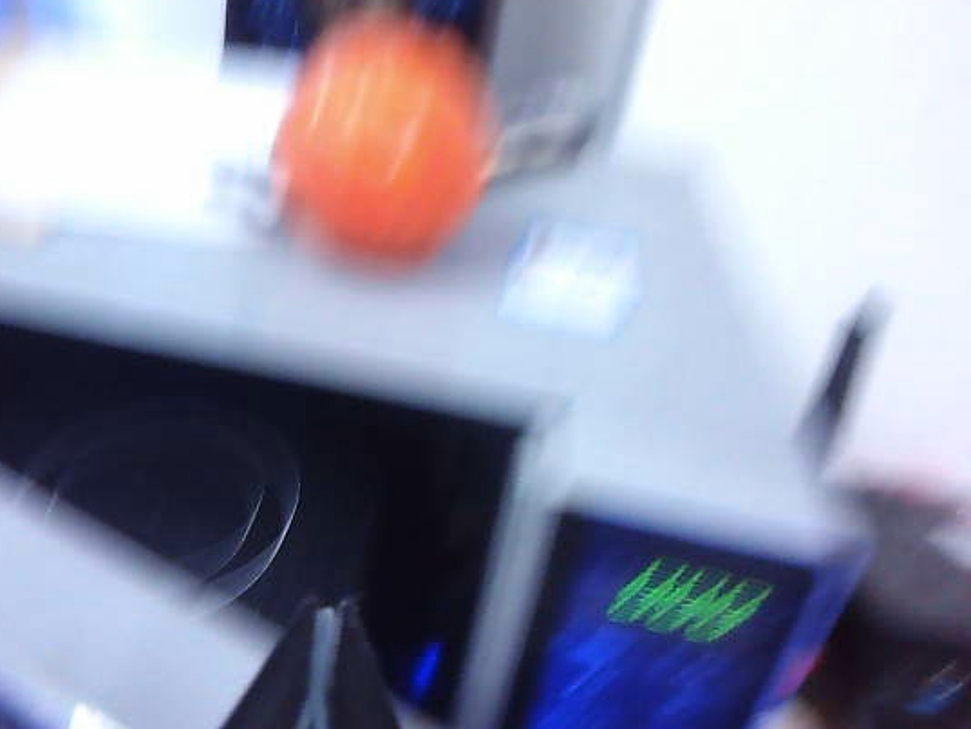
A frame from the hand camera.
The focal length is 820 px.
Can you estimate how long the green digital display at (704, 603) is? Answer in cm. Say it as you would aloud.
three centimetres
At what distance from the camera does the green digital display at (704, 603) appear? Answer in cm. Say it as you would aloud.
twenty-two centimetres
